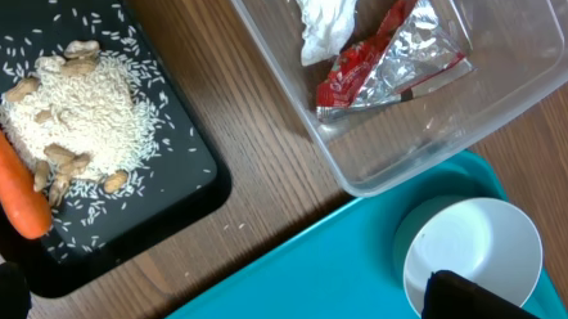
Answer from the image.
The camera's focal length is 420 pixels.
Going to the small cup at (467, 236) and then back again, does the gripper move leftward first, in the camera's view?
1) yes
2) no
Answer: 2)
With the picture turned half a revolution, where would the gripper lie relative to the small cup at (467, 236), right or left?
1) left
2) right
Answer: 2)
